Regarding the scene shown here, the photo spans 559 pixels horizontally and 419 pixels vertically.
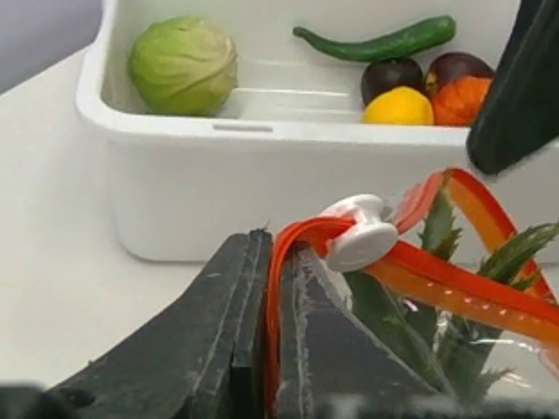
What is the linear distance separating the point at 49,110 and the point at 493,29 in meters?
0.448

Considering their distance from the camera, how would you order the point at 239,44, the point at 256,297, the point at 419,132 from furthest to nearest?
the point at 239,44
the point at 419,132
the point at 256,297

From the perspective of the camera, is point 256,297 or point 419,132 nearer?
point 256,297

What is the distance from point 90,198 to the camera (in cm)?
65.7

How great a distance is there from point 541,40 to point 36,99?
62.9 cm

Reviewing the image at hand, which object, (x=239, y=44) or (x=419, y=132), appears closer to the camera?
(x=419, y=132)

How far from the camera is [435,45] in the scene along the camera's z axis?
2.554 feet

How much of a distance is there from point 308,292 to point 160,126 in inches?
15.37

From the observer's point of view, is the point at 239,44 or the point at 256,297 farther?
the point at 239,44

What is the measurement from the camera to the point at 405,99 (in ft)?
2.303

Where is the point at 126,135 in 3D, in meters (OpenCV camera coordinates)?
(-0.095, -0.047, 0.489)

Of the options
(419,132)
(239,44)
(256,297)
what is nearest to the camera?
(256,297)

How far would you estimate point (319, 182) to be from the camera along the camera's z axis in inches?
21.06

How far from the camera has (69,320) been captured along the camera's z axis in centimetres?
55.3

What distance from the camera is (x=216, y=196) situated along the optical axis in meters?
0.540

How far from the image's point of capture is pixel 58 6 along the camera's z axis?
0.863 metres

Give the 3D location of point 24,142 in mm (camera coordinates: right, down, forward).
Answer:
(-230, -61, 707)

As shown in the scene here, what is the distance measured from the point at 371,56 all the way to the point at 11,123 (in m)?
0.352

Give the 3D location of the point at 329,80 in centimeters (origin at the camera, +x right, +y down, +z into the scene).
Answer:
(5.3, -13.5, 80.5)

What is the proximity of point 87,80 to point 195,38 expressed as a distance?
0.650ft

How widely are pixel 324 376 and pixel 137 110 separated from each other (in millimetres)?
654

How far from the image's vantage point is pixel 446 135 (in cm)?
51.3

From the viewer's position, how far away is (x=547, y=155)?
1.763ft
